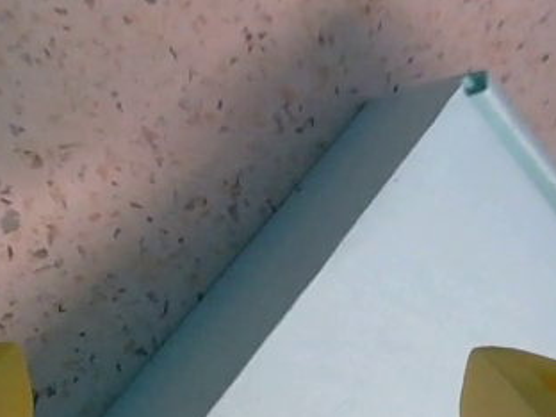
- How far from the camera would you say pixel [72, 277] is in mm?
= 158
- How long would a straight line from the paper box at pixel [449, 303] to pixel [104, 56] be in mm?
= 97
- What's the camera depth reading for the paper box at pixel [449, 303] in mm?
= 158
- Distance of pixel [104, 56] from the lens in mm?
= 160
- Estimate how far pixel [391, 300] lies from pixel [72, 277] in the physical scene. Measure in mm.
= 71
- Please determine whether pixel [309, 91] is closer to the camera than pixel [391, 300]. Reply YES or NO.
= NO.
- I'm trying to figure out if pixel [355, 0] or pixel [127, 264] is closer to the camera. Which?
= pixel [127, 264]
